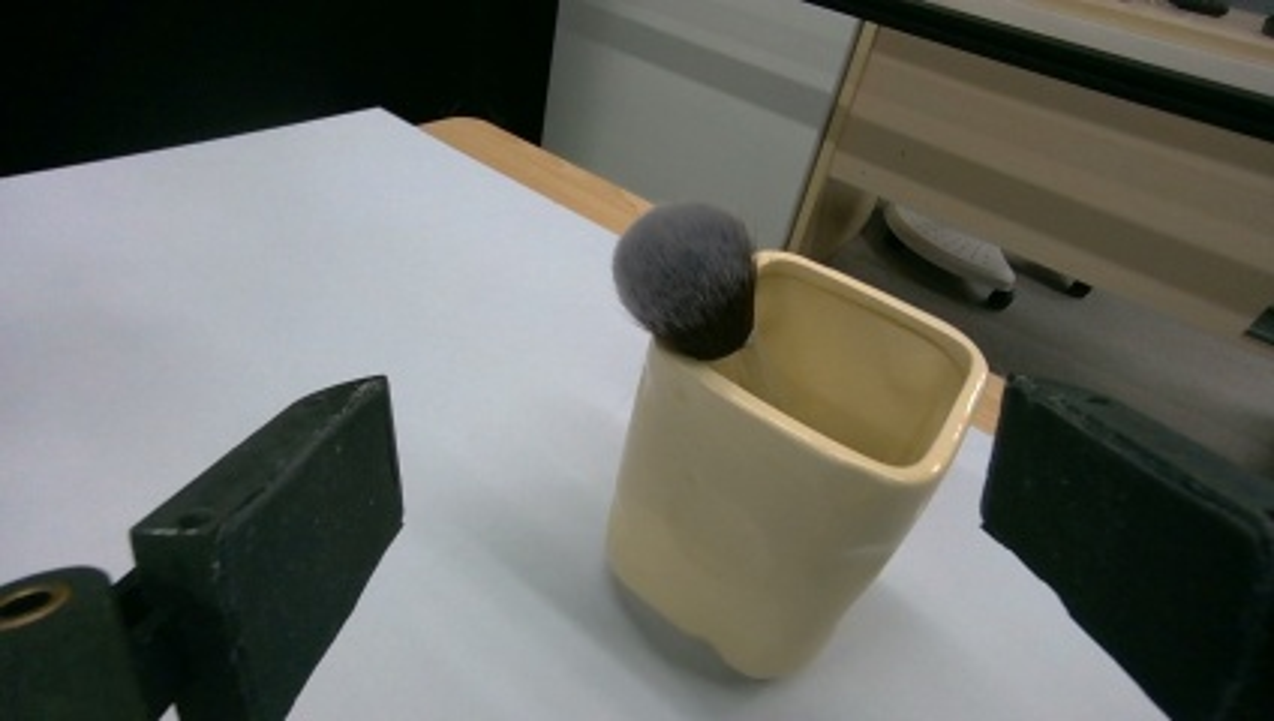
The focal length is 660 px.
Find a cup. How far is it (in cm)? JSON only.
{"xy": [782, 497], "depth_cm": 16.4}
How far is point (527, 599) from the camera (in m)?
0.230
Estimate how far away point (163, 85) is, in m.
1.060
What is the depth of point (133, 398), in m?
0.269
